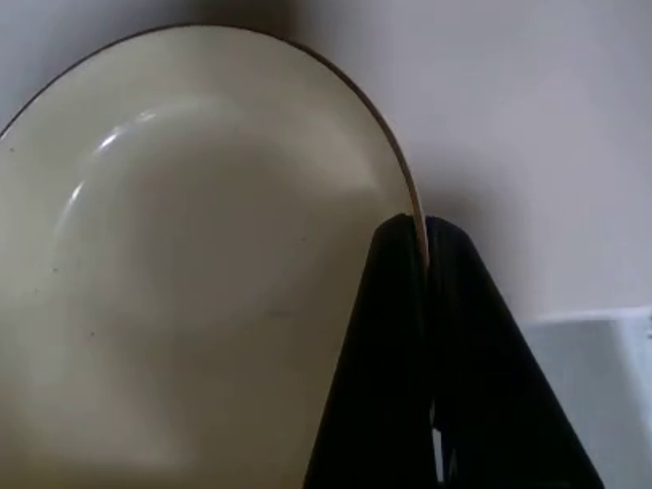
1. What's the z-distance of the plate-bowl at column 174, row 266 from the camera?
Around 188 mm
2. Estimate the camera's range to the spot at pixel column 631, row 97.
Around 157 mm
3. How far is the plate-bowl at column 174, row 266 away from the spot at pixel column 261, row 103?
Around 63 mm
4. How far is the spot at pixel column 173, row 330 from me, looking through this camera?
Around 187 mm
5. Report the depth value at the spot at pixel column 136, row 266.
Around 191 mm
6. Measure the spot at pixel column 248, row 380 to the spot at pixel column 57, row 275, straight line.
Around 76 mm
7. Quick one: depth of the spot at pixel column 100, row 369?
Around 186 mm
